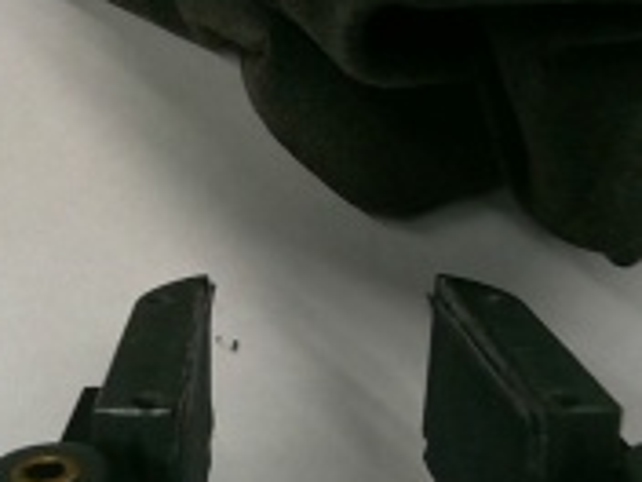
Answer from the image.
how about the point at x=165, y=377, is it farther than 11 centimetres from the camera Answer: nope
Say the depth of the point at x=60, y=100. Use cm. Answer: 15.8
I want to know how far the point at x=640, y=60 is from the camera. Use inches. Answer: 3.9
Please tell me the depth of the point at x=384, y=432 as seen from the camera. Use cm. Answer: 12.5
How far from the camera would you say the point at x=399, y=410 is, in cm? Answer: 12.7
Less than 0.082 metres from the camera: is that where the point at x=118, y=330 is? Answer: nope
